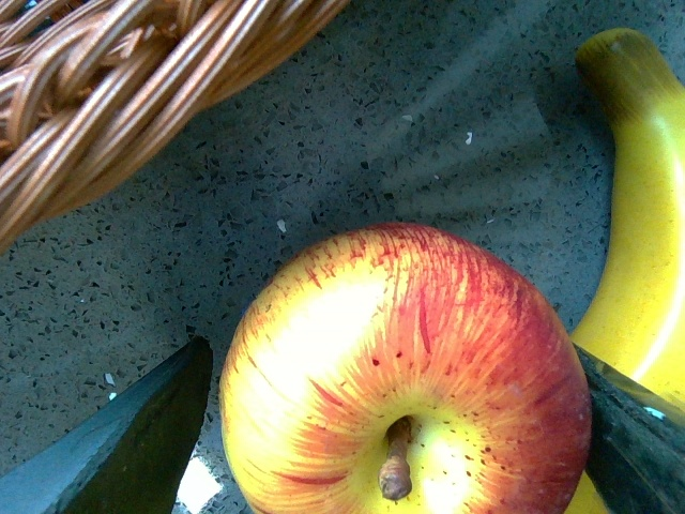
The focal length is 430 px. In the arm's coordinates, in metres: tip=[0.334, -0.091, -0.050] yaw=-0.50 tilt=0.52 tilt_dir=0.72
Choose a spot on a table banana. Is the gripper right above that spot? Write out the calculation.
Table banana: pixel (632, 327)
Spot straight below the gripper: (379, 352)
Gap right in the picture ≈ 0.068 m
Gap up in the picture ≈ 0.005 m
Picture right, in the arm's axes = (cos(yaw), sin(yaw)) = (cos(-0.50), sin(-0.50)) = (0.878, -0.479)
Picture up, in the arm's axes = (-sin(yaw), cos(yaw)) = (0.479, 0.878)
Move = gap right × picture right + gap up × picture up = 0.068 × (0.878, -0.479) + 0.005 × (0.479, 0.878) = (0.062, -0.028) m
New position = tip + move = (0.334, -0.091) + (0.062, -0.028) = (0.396, -0.119) m
Length of the move = √(0.062² + (-0.028)²) = 0.068 m
Lined up (within 0.02 m)? 0.068 ≥ 0.02, so no
